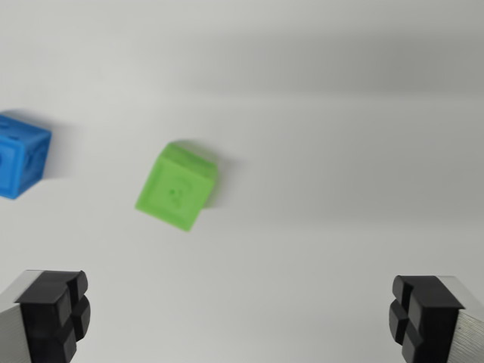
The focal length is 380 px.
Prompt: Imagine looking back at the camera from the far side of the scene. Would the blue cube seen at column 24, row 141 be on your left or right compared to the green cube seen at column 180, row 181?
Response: right

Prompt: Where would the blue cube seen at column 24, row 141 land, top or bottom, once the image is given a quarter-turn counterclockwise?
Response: bottom

